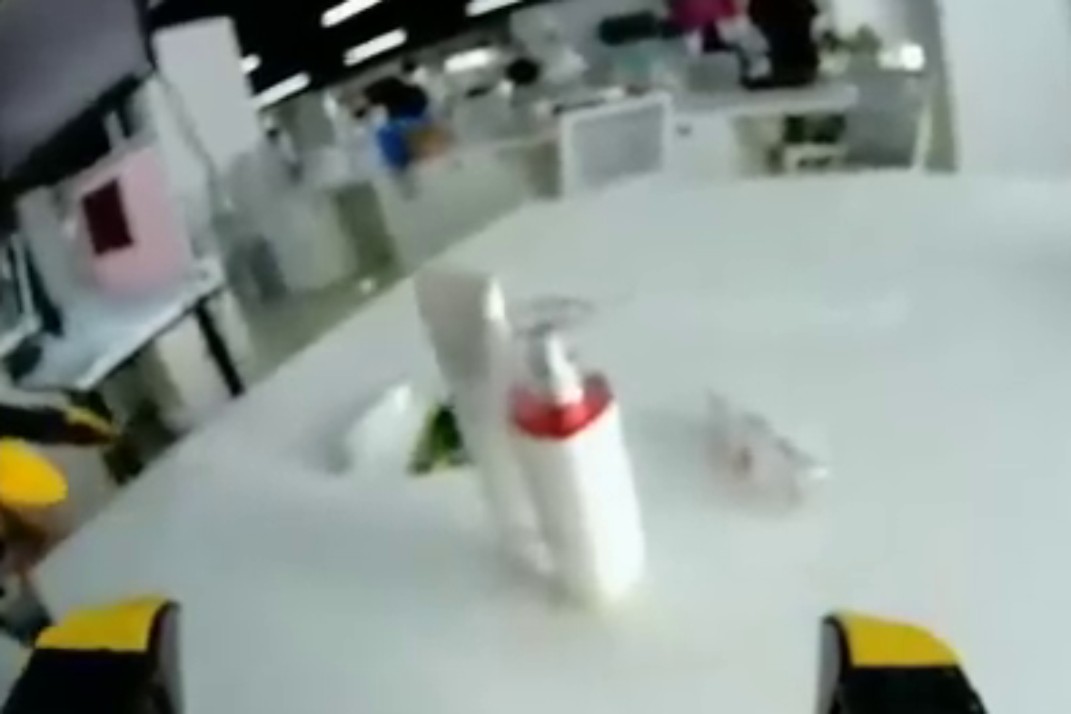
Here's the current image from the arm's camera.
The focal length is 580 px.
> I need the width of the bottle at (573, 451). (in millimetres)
50 millimetres
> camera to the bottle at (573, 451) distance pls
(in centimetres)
The bottle at (573, 451) sits about 24.4 centimetres away.
